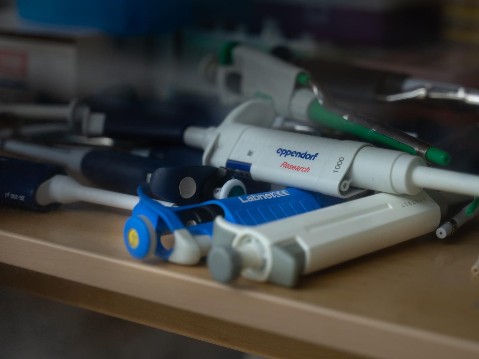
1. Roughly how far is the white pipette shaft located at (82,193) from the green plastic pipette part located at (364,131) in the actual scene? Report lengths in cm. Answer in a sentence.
Measured point to point, the white pipette shaft located at (82,193) and the green plastic pipette part located at (364,131) are 18.6 centimetres apart.
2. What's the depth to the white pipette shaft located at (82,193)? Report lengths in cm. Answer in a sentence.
In camera coordinates, the white pipette shaft located at (82,193) has a depth of 55.4 centimetres.
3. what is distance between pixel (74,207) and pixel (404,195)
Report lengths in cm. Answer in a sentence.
The 3D distance between pixel (74,207) and pixel (404,195) comes to 21.5 centimetres.
